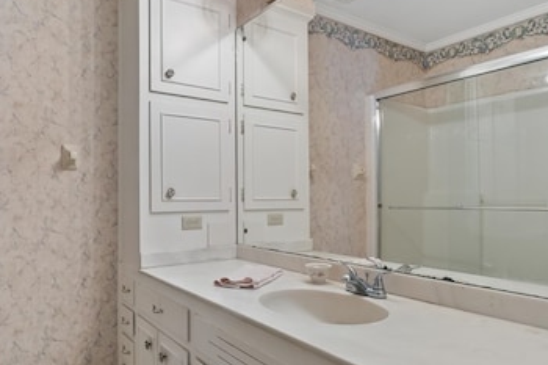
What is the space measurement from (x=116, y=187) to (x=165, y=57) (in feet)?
2.33

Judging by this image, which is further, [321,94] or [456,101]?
[321,94]

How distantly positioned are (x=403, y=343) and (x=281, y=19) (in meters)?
1.50

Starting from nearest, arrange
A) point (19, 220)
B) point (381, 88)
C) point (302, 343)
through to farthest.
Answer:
point (302, 343) < point (381, 88) < point (19, 220)

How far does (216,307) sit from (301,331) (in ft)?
1.07

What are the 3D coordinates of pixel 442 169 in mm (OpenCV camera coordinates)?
(503, -38, 1257)

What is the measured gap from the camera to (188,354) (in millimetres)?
1306

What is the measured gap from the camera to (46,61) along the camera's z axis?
1.80 metres

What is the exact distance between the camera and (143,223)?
1.74 metres

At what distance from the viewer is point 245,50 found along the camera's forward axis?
202cm

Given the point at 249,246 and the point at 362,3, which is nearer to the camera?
the point at 362,3

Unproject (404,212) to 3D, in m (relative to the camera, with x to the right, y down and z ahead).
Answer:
(0.43, 0.10, 1.37)

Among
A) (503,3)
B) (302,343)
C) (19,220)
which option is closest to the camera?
(302,343)

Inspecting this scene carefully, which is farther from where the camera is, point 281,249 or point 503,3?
point 281,249

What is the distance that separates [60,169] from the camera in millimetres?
1823

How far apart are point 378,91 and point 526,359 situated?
928mm

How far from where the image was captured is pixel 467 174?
120cm

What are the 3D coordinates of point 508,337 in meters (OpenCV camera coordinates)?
(0.51, 0.34, 0.92)

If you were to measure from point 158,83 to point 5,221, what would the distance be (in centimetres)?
94

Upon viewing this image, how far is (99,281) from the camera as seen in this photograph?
1.93 m

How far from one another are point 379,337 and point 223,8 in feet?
5.72

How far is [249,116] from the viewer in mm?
1964

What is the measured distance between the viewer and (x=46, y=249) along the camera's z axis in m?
1.78
